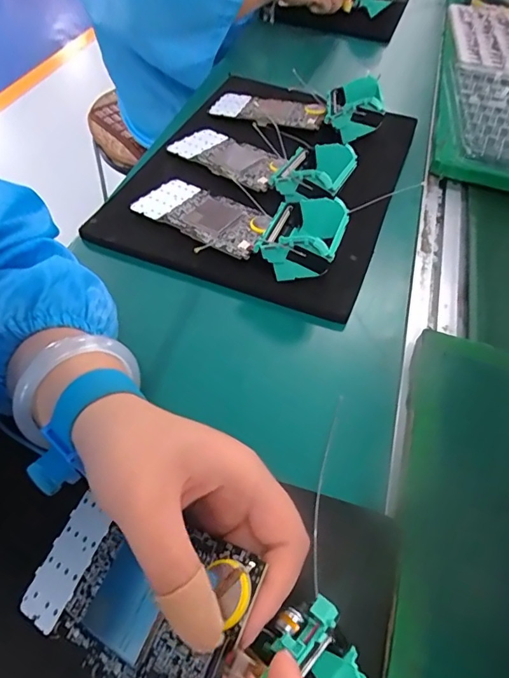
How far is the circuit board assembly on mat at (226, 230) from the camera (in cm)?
38.8
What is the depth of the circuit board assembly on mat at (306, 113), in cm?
52.5
